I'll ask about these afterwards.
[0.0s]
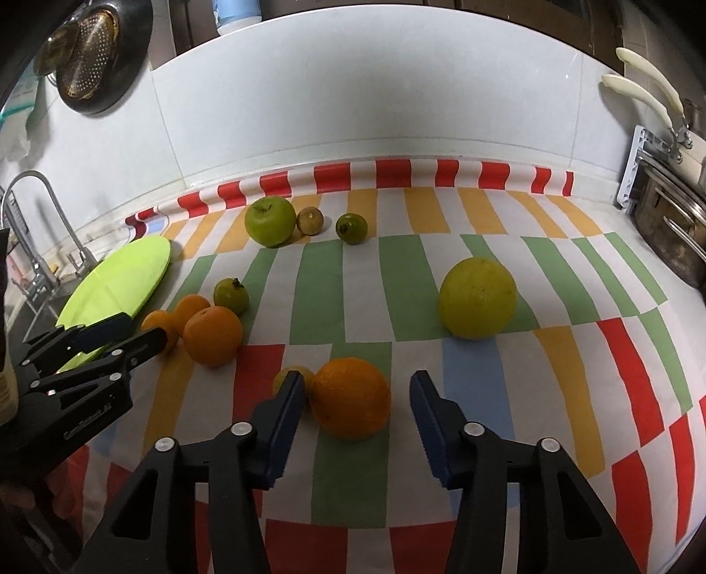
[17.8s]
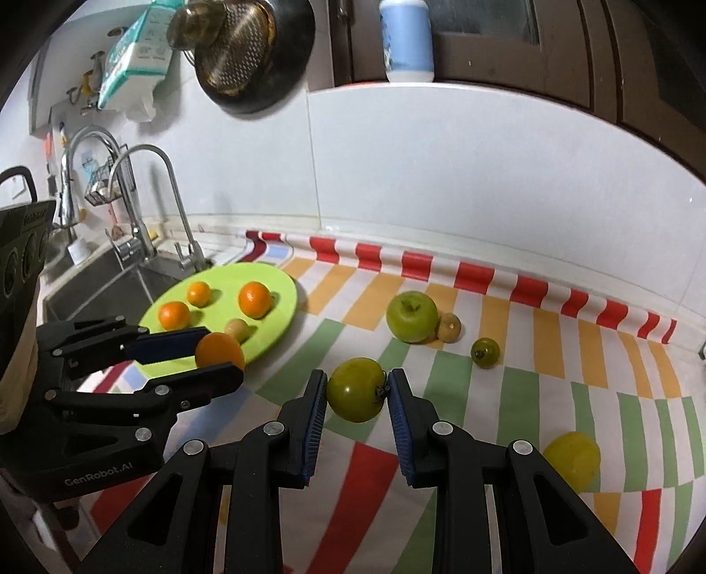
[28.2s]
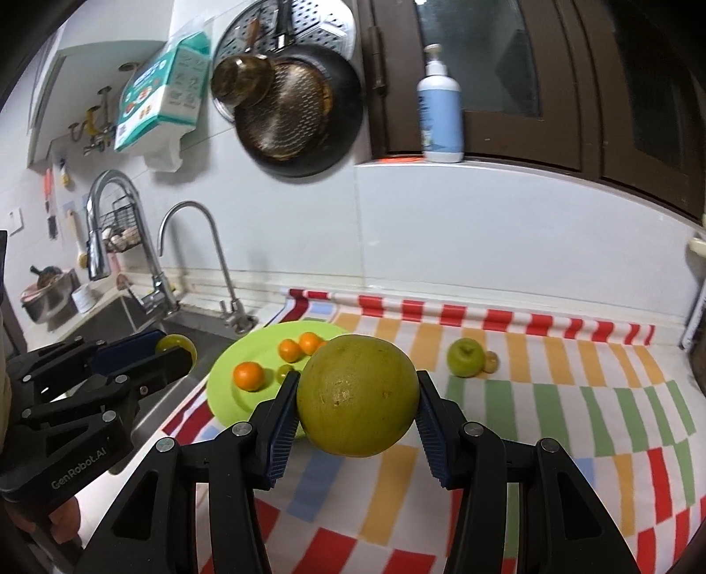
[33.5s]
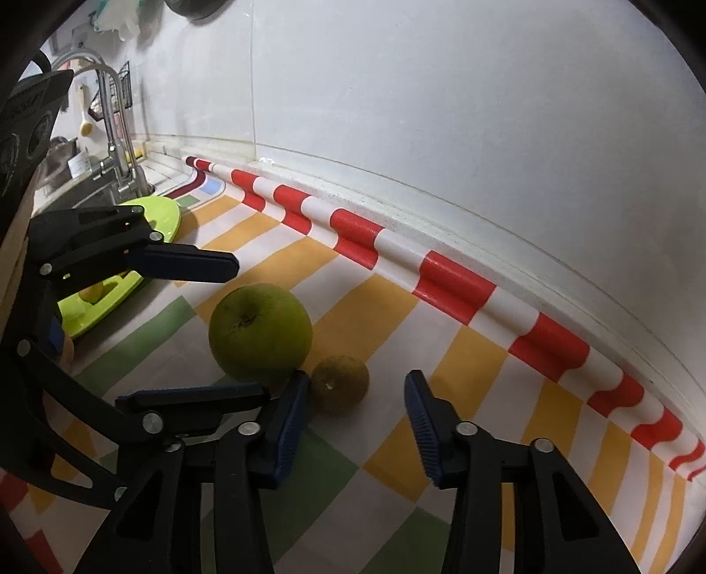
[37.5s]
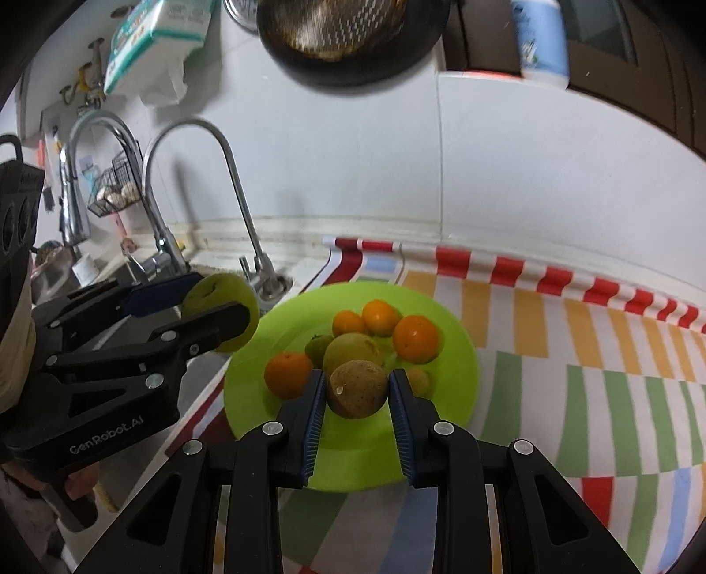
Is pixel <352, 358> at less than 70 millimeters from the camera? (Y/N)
N
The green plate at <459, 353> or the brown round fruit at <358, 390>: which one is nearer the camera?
the brown round fruit
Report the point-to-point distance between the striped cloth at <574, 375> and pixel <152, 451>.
approximately 414 millimeters
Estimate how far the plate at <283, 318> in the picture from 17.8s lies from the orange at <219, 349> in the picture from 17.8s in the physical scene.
approximately 140 millimeters
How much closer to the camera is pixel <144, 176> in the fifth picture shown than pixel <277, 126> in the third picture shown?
157 millimeters
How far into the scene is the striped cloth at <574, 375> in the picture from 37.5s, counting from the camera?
approximately 190 millimeters
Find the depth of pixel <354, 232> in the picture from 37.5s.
approximately 363 millimeters
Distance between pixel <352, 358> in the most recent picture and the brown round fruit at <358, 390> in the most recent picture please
approximately 75 millimeters
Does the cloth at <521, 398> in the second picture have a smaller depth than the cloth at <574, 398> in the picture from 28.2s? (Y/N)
Y
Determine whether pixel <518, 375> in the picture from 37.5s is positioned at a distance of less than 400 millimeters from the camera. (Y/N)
Y
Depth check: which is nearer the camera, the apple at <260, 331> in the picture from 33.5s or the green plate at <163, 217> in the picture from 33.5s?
the apple
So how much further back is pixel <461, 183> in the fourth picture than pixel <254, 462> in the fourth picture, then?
approximately 76 millimeters
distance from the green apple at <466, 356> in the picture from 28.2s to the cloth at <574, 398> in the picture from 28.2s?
approximately 170 millimeters
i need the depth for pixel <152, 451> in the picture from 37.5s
approximately 180 millimeters
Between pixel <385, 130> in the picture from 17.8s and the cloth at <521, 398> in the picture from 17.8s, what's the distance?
approximately 316 millimeters
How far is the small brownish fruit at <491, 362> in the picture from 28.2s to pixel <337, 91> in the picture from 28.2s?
approximately 407 millimeters
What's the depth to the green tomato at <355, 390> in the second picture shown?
approximately 107 millimeters
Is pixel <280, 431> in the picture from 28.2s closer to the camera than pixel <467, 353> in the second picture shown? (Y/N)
Y
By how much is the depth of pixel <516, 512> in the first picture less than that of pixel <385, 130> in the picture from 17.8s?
182 millimeters
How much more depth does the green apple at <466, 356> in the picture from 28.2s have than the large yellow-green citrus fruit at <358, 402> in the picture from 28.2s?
approximately 218 millimeters
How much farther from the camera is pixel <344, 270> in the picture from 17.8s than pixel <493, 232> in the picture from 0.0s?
133 millimeters
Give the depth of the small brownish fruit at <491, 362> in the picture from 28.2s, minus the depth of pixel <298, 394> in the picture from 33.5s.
214 millimeters
